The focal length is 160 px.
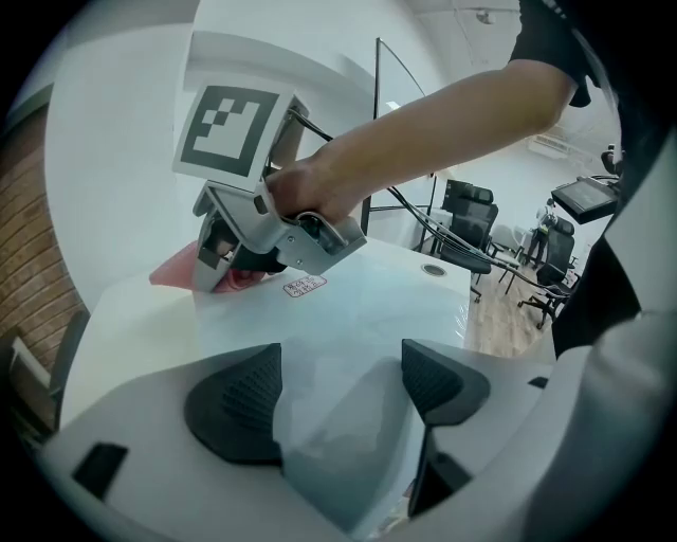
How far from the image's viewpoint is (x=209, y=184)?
8.8cm

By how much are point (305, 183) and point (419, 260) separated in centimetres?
36.3

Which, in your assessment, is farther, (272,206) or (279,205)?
(279,205)

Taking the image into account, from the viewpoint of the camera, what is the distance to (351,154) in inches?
4.51

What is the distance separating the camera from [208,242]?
0.12m

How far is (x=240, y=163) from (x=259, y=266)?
0.10 m

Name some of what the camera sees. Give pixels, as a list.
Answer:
- small sticker (305, 285)

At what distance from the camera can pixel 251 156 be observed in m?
0.09

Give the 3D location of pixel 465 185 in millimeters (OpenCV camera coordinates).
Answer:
(1864, -1241, 1857)

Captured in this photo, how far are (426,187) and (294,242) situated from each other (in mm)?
1710

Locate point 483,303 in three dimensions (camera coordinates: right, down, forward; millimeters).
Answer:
(1664, 401, 1467)

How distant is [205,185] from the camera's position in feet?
0.29

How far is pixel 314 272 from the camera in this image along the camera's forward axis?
0.483ft

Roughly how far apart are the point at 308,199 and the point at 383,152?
74 millimetres

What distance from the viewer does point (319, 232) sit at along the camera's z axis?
13.6cm

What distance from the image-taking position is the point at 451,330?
17.5cm

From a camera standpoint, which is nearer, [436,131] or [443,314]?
[436,131]
